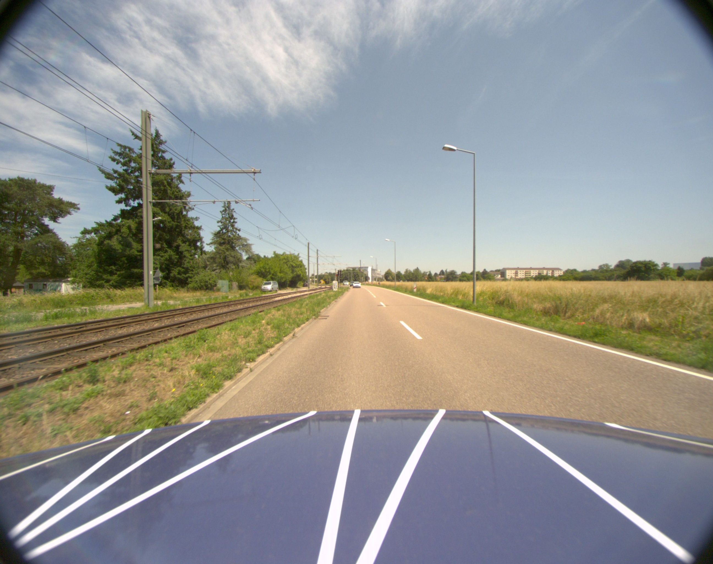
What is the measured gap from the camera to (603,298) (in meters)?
9.96

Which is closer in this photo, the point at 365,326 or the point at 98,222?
the point at 365,326

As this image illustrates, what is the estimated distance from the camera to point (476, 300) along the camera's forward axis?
1363cm

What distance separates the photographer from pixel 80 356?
227 inches

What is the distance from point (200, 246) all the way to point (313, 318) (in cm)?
3421

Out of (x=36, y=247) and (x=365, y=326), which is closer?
(x=365, y=326)

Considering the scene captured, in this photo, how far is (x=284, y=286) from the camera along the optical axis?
60.7 metres

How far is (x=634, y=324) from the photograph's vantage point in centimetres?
654

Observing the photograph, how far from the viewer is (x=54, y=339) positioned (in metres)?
6.85

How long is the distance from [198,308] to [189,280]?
769 inches

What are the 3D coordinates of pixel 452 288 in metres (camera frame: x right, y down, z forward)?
(7.97, 0.31, 21.07)

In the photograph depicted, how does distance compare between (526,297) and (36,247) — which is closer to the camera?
(526,297)

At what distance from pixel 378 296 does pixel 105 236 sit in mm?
33420

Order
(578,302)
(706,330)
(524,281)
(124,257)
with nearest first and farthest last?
(706,330) → (578,302) → (524,281) → (124,257)

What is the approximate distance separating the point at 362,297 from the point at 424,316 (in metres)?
14.1

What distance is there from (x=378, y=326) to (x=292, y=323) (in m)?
3.14

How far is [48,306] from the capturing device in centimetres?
1533

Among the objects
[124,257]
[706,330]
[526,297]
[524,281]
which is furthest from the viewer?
[124,257]

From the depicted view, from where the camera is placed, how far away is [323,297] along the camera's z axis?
20.9 meters

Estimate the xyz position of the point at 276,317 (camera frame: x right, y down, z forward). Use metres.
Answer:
(-3.20, 1.29, 9.90)

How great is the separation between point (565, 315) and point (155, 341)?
1338 centimetres

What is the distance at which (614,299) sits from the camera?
28.3ft

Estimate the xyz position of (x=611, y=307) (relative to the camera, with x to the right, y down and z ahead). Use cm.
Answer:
(848, 75, 838)
